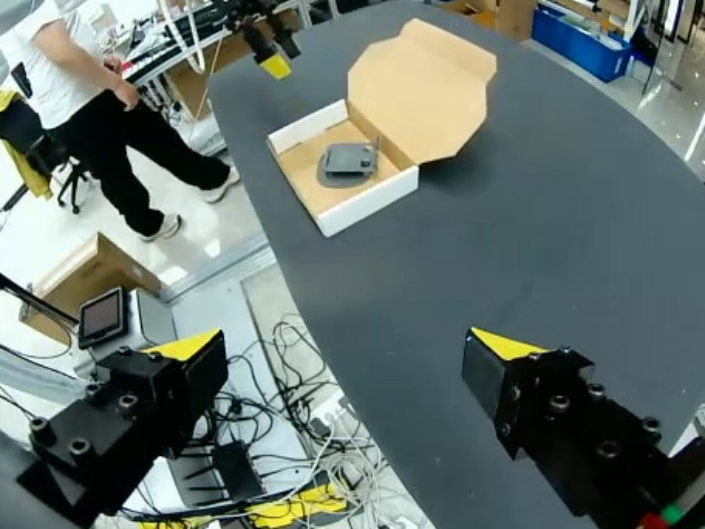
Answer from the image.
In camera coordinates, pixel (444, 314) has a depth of 33.8 centimetres.
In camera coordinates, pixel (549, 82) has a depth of 48.5 centimetres.
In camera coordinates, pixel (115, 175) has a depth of 103.7 centimetres.
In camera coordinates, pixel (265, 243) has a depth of 131.2 centimetres.
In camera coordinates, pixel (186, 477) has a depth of 71.2 centimetres.
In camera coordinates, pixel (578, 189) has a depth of 37.2 centimetres.
